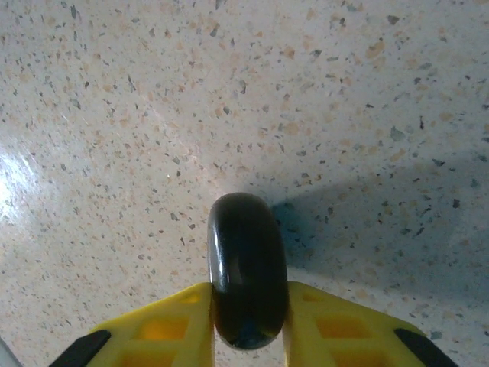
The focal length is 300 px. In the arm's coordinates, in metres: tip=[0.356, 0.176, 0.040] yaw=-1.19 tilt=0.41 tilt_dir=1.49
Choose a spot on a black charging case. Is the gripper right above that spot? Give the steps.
Black charging case: pixel (246, 245)
Going straight down, the gripper lands at: (250, 297)
Error right in the picture ≈ 0.002 m
Error up in the picture ≈ 0.021 m
Picture right, in the arm's axes = (cos(yaw), sin(yaw)) = (cos(-1.19), sin(-1.19)) = (0.372, -0.928)
Picture up, in the arm's axes = (-sin(yaw), cos(yaw)) = (0.928, 0.372)
Move = error right * picture right + error up * picture up = 0.002 * (0.372, -0.928) + 0.021 * (0.928, 0.372) = (0.020, 0.006) m
Goal = tip + move = (0.356, 0.176) + (0.020, 0.006) = (0.376, 0.182) m
Length of the move = sqrt(0.020^2 + 0.006^2) = 0.021 m
Lined up (within 0.02 m)? 0.021 >= 0.02, so no
